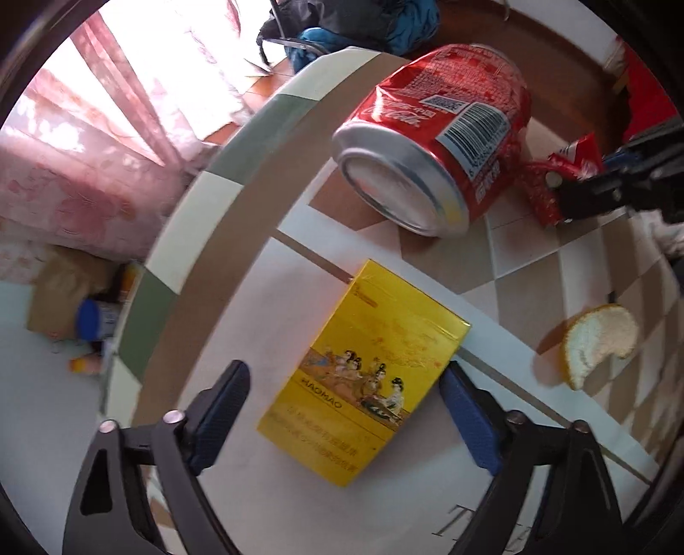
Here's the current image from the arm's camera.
In camera coordinates, the spot at (245,83) has a depth of 70.1 cm.
Of the spot at (532,438) and the spot at (364,65), the camera is closer to the spot at (532,438).
Of the spot at (216,477) and the spot at (455,393), the more remote from the camera is the spot at (216,477).
The nearer to the camera, of the spot at (156,149) and the spot at (340,84), is the spot at (340,84).
The spot at (455,393) and the spot at (364,65) are 21.4 cm apart.
